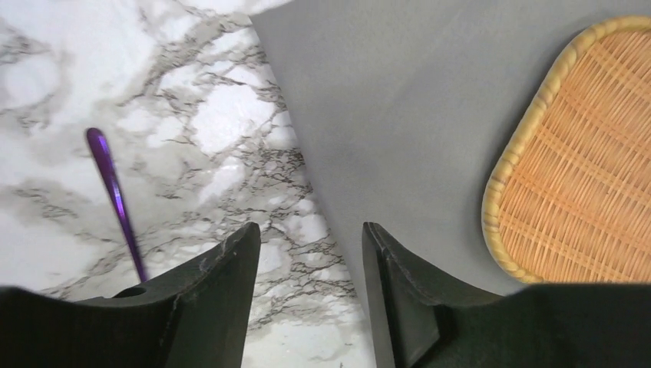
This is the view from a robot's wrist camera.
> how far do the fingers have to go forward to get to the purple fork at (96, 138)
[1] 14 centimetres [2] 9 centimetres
2
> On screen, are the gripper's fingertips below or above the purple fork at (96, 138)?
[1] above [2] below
2
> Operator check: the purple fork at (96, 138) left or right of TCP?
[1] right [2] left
2
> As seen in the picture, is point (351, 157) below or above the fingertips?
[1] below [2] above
2
